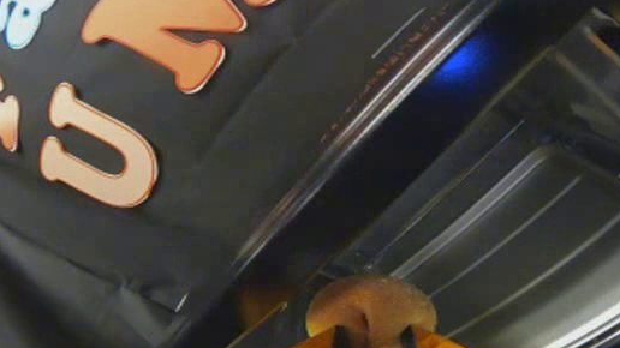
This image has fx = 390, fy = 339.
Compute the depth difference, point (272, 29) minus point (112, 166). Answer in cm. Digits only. -10.4
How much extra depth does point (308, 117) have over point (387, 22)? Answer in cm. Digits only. 7.3
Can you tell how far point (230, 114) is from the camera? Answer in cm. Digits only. 56.8
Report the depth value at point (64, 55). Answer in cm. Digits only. 53.1
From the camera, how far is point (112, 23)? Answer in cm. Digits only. 50.5
